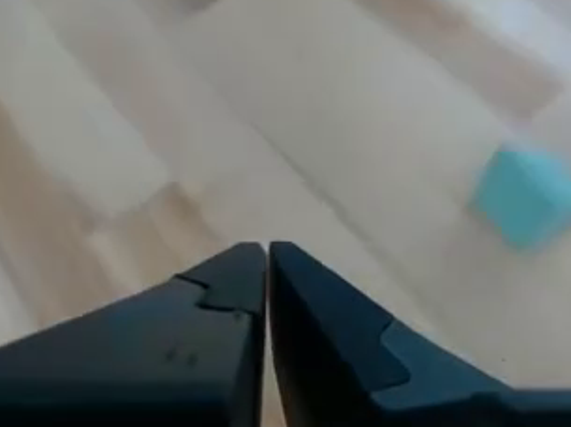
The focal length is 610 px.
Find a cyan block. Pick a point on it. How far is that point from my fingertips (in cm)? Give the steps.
Where the fingertips would meet: at (264, 271), depth ≈ 11.0 cm
Cyan block: at (532, 197), depth ≈ 22.9 cm
Forward = object depth − fingertip depth = 22.9 − 11.0 = 11.9 cm
Right of the fingertips ≈ 11.3 cm
Down from the fingertips ≈ -0.7 cm
Straight-line distance = √(forward² + right² + down²) = √(11.9² + 11.3² + (-0.7)²) = 16.4 cm
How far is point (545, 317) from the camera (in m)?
0.22
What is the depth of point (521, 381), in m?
0.21
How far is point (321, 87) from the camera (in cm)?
28.8
